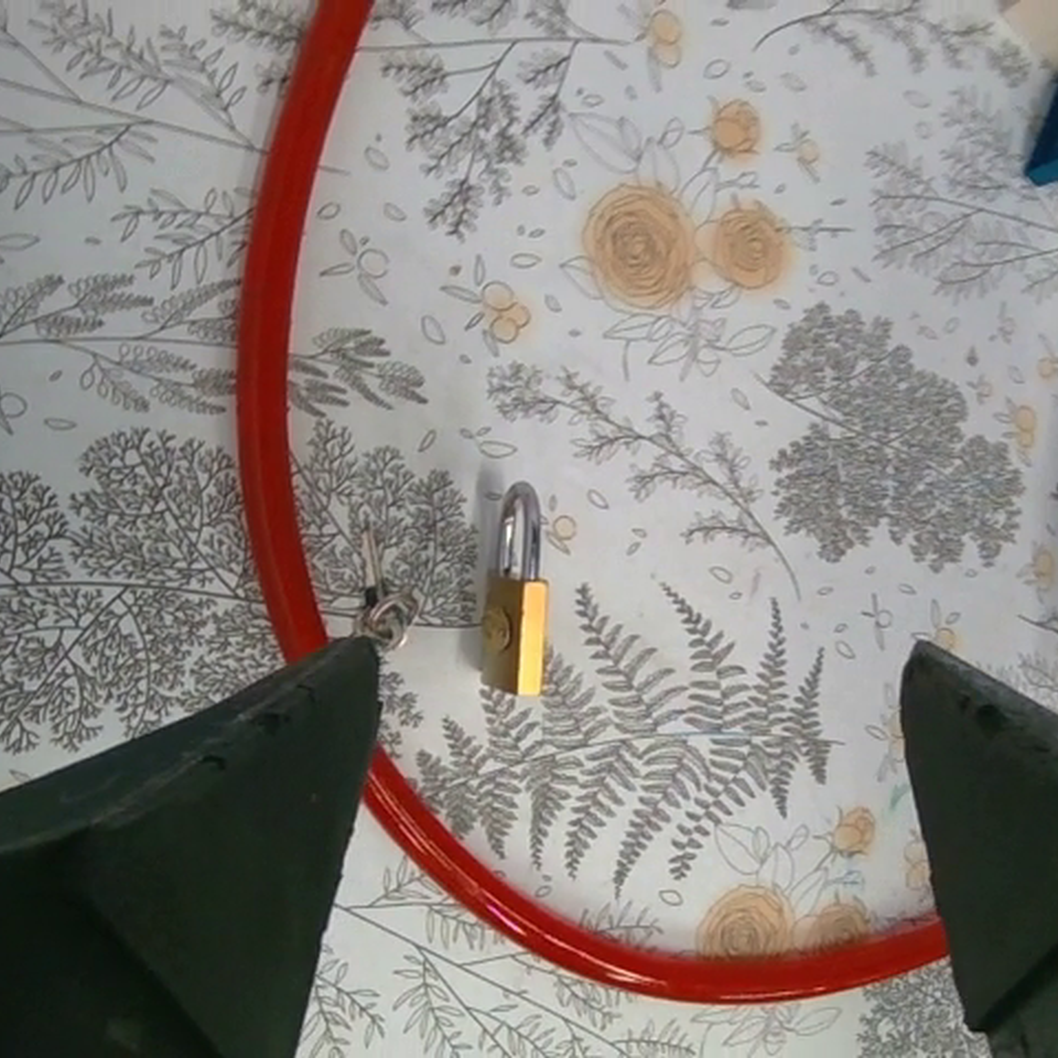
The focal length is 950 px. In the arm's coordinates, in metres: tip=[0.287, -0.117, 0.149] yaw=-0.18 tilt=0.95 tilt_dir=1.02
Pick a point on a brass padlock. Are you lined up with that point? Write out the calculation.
Brass padlock: at (514, 589)
Where the gripper would land if lowered vertically: (418, 596)
Gap right in the picture ≈ 0.024 m
Gap up in the picture ≈ 0.002 m
Picture right, in the arm's axes = (cos(yaw), sin(yaw)) = (cos(-0.18), sin(-0.18)) = (0.984, -0.179)
Picture up, in the arm's axes = (-sin(yaw), cos(yaw)) = (0.179, 0.984)
Move = gap right * picture right + gap up * picture up = 0.024 * (0.984, -0.179) + 0.002 * (0.179, 0.984) = (0.024, -0.002) m
Target = tip + move = (0.287, -0.117) + (0.024, -0.002) = (0.311, -0.119) m
Length of the move = sqrt(0.024^2 + (-0.002)^2) = 0.024 m
Lined up (within 0.02 m)? 0.024 >= 0.02, so no
